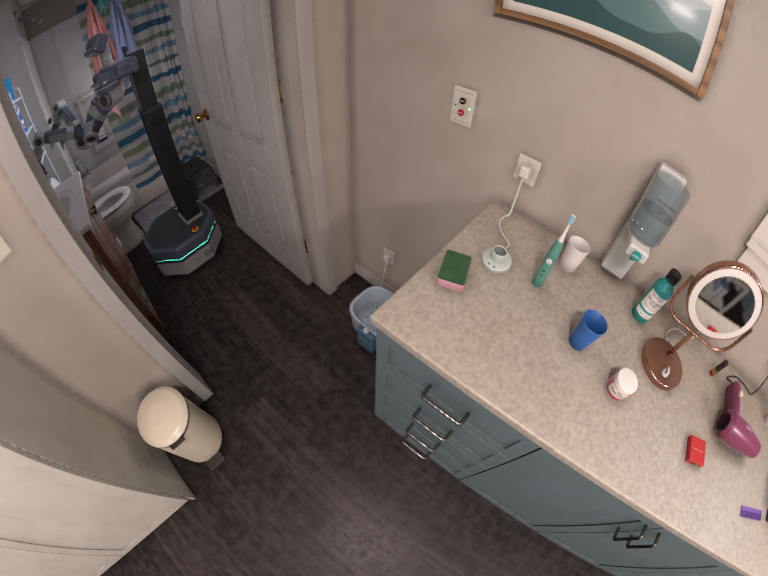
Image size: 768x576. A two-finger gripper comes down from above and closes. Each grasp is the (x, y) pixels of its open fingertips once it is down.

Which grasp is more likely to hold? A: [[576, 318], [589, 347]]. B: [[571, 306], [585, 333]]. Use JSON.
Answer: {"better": "A", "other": "slips"}

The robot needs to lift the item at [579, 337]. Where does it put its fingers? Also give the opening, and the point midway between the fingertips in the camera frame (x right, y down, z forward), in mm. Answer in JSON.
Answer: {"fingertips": [[569, 325], [600, 345]], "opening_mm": 89, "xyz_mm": [434, 103, 602]}

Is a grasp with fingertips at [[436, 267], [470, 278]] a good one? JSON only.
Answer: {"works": true}

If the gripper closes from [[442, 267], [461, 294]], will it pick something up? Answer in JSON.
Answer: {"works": false, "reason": "finger_hits_object"}

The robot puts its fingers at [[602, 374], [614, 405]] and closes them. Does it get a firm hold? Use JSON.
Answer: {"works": false, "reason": "slips"}

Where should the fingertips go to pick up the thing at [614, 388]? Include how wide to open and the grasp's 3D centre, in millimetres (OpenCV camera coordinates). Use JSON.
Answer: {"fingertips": [[611, 371], [628, 400]], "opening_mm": 80, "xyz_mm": [521, 216, 560]}

